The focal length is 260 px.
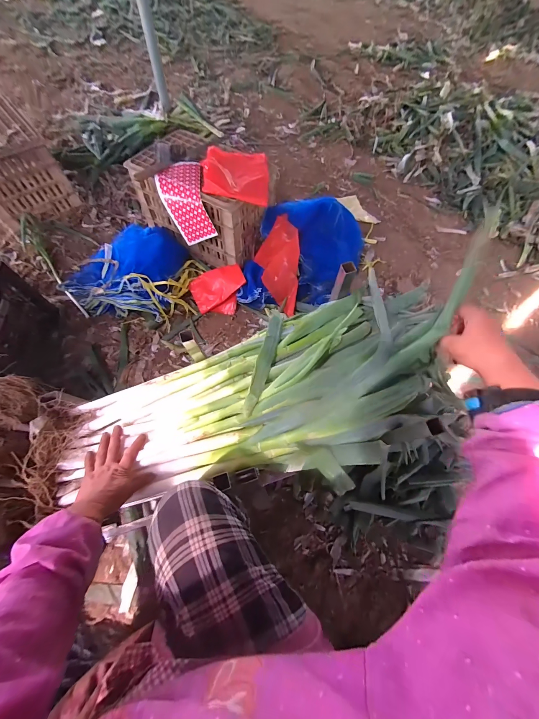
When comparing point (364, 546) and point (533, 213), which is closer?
point (364, 546)

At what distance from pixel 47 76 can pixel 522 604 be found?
308.1 cm

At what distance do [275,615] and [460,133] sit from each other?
2205 mm

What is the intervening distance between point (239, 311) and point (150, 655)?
3.063 feet

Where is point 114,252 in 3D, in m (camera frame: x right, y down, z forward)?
(-0.627, -0.432, 1.051)

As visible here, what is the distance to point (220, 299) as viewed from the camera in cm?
102.8

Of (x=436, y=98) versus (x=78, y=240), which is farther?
(x=436, y=98)

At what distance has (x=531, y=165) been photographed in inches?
54.79

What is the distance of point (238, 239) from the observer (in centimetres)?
99.5

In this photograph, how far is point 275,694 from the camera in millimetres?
214

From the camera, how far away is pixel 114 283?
0.945 m

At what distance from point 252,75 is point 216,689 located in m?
2.922

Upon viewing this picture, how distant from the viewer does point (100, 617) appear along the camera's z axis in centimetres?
66.0

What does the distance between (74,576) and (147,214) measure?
120.7 cm

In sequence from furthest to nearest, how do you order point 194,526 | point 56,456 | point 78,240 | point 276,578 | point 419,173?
point 419,173, point 78,240, point 56,456, point 276,578, point 194,526

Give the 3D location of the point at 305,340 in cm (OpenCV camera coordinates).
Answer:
(7.5, -3.9, 53.8)

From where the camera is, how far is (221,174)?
0.883 m

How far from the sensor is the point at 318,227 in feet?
3.413

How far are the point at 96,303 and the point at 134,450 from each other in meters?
0.738

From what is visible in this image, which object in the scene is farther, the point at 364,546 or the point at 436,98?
the point at 436,98

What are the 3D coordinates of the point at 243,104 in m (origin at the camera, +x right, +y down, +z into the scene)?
(-0.178, -1.732, 1.767)

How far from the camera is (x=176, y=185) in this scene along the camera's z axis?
2.944 ft

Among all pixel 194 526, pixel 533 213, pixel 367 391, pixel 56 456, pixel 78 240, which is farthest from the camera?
pixel 533 213
